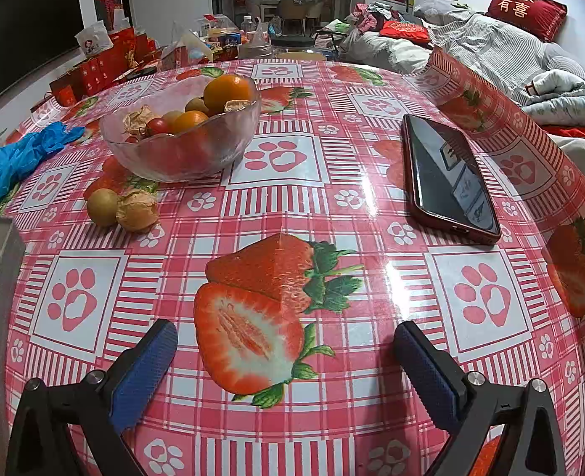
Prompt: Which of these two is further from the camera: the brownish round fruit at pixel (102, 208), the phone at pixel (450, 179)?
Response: phone

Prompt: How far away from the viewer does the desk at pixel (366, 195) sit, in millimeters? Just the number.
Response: 171

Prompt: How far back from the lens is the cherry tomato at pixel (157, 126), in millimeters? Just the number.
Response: 164

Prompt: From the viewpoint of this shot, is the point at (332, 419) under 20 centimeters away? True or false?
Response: True.

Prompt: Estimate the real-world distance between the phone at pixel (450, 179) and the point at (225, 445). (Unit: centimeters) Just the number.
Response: 22.3

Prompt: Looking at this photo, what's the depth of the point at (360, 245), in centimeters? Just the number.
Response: 14.5

